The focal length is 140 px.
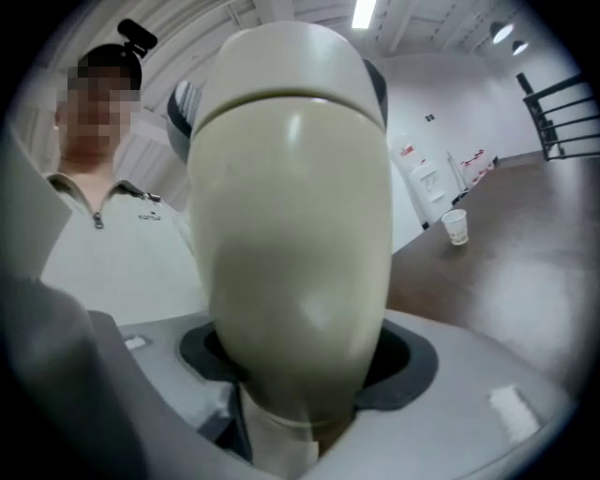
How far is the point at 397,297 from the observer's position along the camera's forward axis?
0.333 meters

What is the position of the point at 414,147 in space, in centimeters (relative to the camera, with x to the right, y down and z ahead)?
(123.3, -99.5, 118.5)

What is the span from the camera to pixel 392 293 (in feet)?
1.177

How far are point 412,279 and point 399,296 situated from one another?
0.069m

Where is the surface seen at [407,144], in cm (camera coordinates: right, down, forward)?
(114.3, -102.2, 120.2)

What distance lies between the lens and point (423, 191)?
130.6 centimetres

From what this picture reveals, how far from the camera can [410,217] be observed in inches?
54.56

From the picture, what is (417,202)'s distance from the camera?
5.001 feet

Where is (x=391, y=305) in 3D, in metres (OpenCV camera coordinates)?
(0.236, 0.187, 0.327)

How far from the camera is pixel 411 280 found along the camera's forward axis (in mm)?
349

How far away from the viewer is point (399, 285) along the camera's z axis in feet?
1.198

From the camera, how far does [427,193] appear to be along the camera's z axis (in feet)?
4.188

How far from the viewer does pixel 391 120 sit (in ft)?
4.506

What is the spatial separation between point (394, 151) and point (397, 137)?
0.197 m
